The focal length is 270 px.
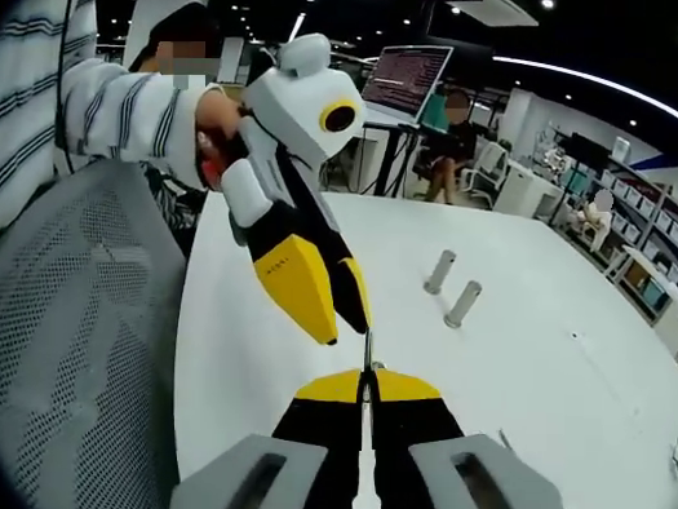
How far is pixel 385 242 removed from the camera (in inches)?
18.12

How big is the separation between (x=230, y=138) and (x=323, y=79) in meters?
0.070

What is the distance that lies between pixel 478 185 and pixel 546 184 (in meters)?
0.963

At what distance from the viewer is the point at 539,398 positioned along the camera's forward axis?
0.767ft

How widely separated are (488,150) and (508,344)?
332.6 cm

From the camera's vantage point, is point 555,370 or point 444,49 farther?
point 444,49

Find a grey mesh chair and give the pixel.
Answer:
(66, 322)

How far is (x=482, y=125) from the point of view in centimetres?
487.4

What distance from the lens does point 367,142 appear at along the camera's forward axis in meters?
2.060

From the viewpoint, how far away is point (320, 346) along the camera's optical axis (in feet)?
0.864

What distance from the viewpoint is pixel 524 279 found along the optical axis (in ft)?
1.527

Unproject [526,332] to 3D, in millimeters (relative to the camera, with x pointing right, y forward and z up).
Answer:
(281, 332, -121)

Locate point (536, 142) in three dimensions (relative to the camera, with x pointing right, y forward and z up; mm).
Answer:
(3986, 4150, 2275)

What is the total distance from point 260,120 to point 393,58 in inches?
30.73

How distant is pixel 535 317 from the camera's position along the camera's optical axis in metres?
0.368

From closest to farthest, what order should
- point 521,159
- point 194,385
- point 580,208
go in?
point 194,385
point 580,208
point 521,159

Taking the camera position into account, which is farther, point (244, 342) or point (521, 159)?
point (521, 159)

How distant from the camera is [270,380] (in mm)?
220
